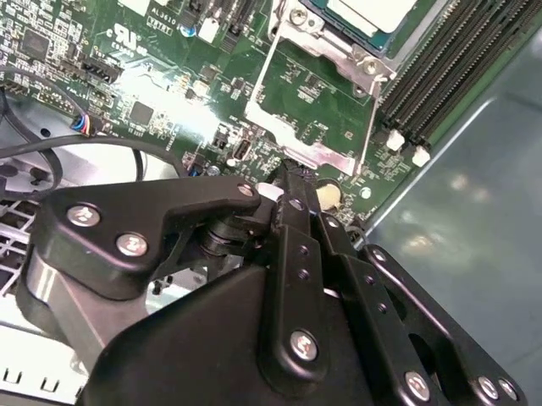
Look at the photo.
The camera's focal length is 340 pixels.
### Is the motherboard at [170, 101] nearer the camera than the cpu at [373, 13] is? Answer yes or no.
No.

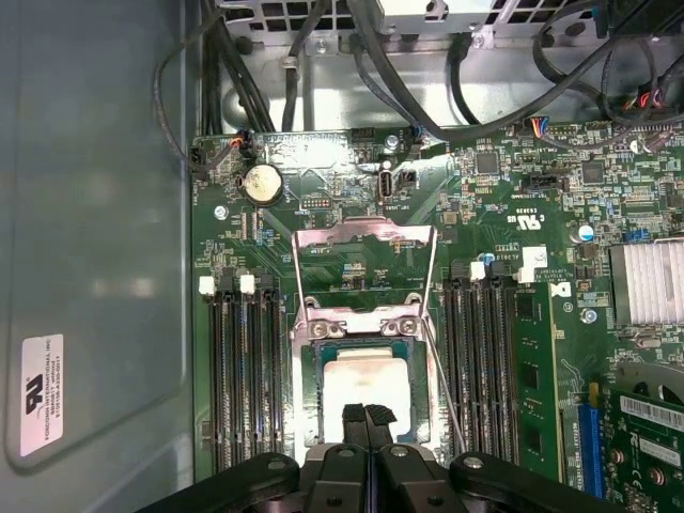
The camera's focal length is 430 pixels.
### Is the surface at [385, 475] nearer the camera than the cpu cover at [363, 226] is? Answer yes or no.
Yes.

